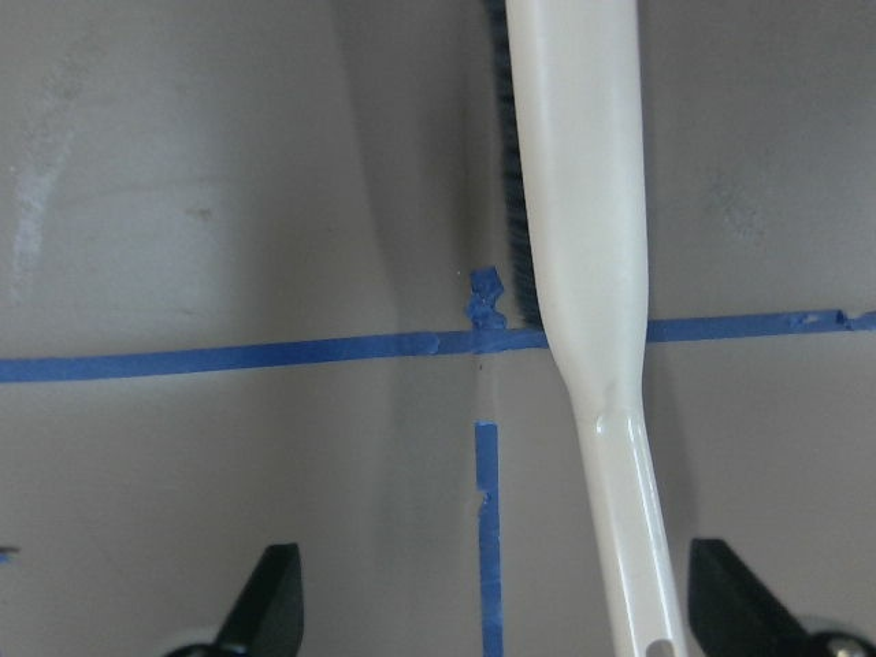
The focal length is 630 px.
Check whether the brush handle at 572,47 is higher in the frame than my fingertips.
yes
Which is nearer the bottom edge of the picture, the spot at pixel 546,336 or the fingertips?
the fingertips
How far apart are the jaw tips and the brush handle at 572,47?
15.0 cm
